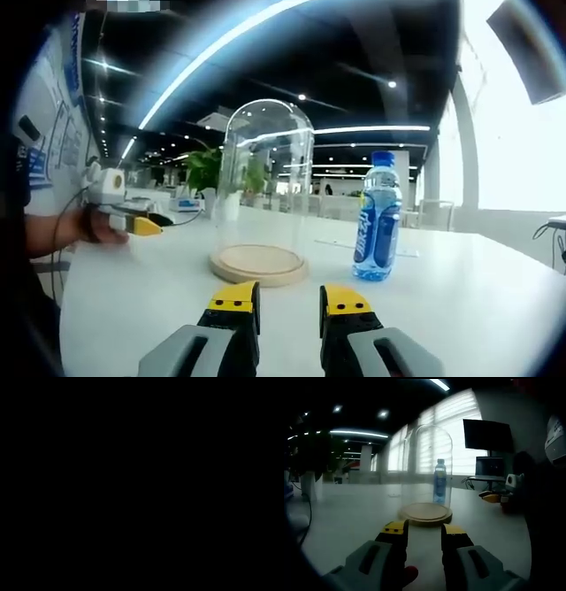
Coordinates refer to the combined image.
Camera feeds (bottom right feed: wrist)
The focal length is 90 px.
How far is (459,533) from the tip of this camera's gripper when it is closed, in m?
0.056

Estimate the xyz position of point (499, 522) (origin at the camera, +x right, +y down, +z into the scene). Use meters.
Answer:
(0.211, 0.119, 0.191)

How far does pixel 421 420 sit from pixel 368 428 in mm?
2244

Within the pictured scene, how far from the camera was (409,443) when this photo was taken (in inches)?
9.92

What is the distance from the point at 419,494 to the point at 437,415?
2363mm

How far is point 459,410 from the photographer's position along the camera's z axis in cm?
143.1

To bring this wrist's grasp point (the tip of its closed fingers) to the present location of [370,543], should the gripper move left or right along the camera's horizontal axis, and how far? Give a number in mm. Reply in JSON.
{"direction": "left", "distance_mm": 45}

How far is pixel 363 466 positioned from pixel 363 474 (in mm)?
4244

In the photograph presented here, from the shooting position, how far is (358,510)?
0.253m

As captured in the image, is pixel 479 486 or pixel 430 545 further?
pixel 479 486

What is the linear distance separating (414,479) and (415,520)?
11.3cm

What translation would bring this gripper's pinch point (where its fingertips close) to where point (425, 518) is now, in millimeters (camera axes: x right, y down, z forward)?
(-2, 45, 109)

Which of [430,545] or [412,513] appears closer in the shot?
[430,545]

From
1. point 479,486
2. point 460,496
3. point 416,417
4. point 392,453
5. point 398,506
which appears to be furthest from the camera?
point 392,453

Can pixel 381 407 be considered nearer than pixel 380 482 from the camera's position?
No

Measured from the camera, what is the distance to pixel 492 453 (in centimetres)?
94.3

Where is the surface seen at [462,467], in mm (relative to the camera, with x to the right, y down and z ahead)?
(604, -237, 1502)

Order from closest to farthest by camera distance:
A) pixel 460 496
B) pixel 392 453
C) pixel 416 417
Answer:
pixel 460 496, pixel 416 417, pixel 392 453

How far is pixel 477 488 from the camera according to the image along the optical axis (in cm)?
107.8

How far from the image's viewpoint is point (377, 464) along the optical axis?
504.7cm

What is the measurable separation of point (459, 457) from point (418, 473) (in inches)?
57.98

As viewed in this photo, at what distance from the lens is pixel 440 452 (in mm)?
244

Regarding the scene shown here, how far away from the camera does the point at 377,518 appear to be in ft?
0.743

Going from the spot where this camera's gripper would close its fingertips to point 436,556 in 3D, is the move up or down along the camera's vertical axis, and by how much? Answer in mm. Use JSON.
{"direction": "down", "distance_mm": 68}

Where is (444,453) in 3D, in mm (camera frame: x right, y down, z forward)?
(46, -76, 245)

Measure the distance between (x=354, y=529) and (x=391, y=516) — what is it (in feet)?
0.413

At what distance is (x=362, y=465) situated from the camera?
13.548 ft
